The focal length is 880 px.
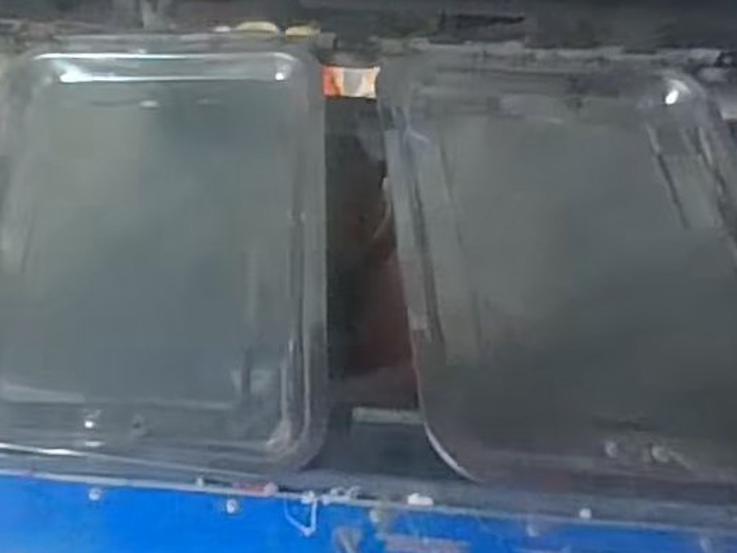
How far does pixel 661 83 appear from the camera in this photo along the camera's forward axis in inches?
30.07

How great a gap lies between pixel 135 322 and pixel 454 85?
0.326 meters

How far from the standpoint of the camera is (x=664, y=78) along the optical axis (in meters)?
0.762

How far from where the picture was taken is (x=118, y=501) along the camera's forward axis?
21.73 inches

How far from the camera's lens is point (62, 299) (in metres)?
0.595

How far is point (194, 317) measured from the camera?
0.597 meters

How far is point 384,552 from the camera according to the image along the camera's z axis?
1.864 ft

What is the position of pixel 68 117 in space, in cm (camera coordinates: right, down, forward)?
(-24.8, -13.0, 68.6)

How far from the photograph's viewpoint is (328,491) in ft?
1.889

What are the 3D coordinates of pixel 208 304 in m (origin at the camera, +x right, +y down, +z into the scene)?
(-0.112, 0.018, 0.602)

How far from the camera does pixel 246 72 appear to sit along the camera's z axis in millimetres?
693

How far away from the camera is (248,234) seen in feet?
2.078

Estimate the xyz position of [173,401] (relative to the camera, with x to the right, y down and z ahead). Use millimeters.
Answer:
(-127, 78, 561)
